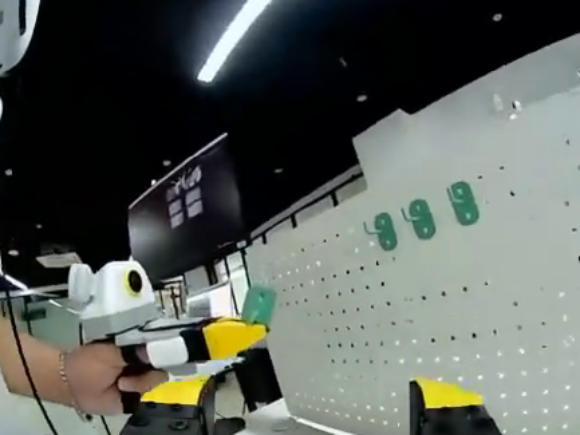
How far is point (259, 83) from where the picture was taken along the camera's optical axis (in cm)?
249.4

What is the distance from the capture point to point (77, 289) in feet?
0.666

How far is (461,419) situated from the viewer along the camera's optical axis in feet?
0.180

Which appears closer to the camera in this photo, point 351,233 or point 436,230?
point 436,230

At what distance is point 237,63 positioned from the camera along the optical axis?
223.1cm

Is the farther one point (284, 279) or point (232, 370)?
point (232, 370)

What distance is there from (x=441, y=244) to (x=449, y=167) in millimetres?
81

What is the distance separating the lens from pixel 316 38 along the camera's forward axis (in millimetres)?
2085

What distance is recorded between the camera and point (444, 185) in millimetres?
265

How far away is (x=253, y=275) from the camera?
57.3 centimetres

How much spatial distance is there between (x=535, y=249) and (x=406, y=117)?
2.998 m

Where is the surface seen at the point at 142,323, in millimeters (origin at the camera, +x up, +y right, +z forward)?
(-97, -144, 232)

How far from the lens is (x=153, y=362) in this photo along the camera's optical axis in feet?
0.606

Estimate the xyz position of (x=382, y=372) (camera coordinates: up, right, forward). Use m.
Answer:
(-0.206, 0.123, 0.323)

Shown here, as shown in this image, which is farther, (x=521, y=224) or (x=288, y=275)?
(x=288, y=275)

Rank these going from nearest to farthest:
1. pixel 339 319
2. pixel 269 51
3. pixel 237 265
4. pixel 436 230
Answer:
pixel 436 230 → pixel 339 319 → pixel 269 51 → pixel 237 265

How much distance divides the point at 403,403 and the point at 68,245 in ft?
19.350

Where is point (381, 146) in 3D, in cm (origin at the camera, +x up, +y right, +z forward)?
(80.9, 99.8, 298.3)

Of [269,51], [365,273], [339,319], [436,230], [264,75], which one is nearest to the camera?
[436,230]

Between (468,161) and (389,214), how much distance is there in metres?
0.114

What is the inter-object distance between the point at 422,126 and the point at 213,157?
8.528 ft

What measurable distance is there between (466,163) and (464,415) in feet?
0.830

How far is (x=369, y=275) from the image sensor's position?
0.344 meters
